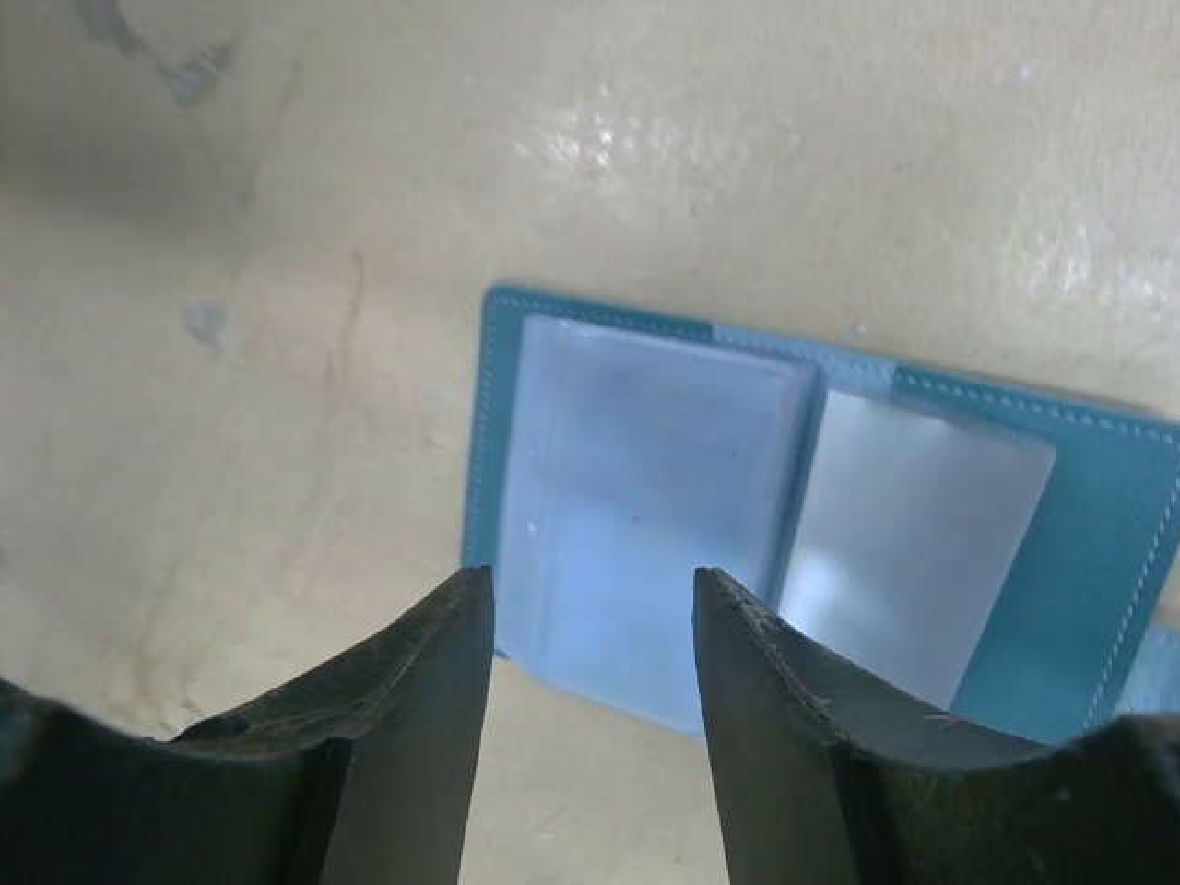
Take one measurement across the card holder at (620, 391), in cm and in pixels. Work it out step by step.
Actual size ≈ 16.4 cm
Opposite edges: (468, 485), (1150, 608)
Size in the image = sqrt((1150 - 468)^2 + (608 - 485)^2) = 693 px
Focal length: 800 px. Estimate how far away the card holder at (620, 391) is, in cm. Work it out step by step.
Depth = focal length * actual size / size in the image = 800 * 16.4 / 693 = 18.9 cm
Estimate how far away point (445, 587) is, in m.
0.129
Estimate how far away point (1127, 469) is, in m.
0.166
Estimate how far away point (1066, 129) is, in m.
0.157
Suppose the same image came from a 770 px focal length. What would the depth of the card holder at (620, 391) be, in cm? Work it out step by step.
Depth = focal length * actual size / size in the image = 770 * 16.4 / 693 = 18.2 cm
